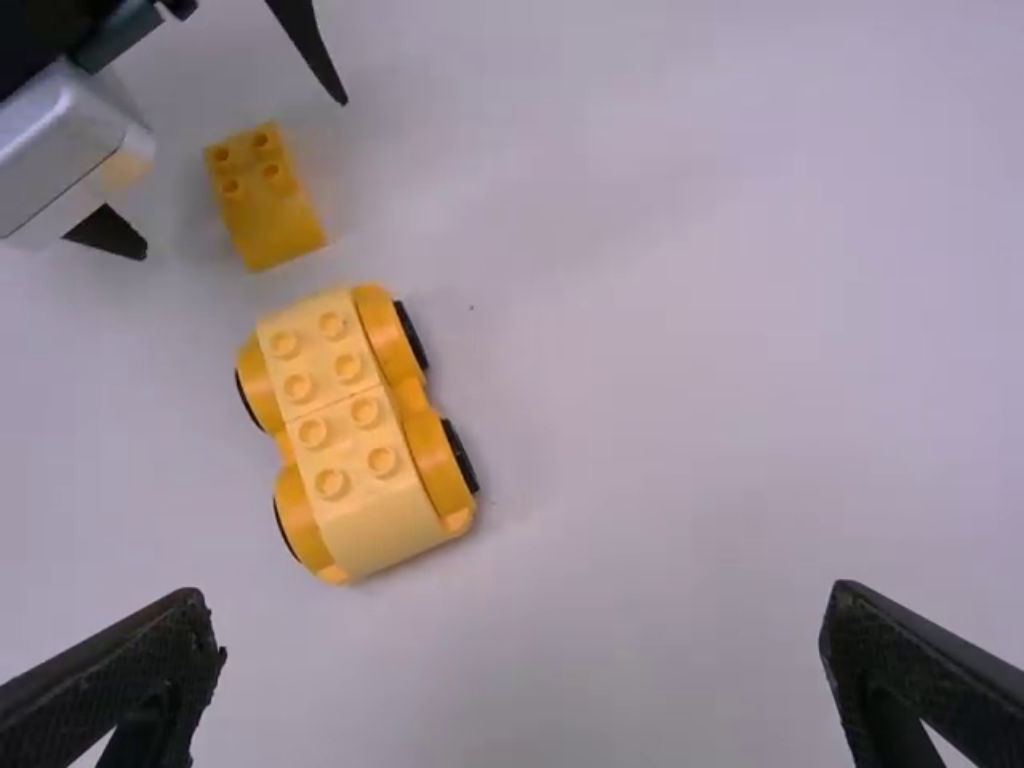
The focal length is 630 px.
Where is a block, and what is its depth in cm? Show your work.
Location: (268, 212)
Endpoints: (237, 135), (287, 260)
Size in pixels = √((287 − 237)² + (260 − 135)²) = 135 px
True size ≈ 5.2 cm
Depth = focal length × true size ÷ size in pixels = 630 × 5.2 ÷ 135 = 24.3 cm
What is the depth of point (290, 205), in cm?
23.7
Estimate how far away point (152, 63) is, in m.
0.290
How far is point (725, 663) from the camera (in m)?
0.193
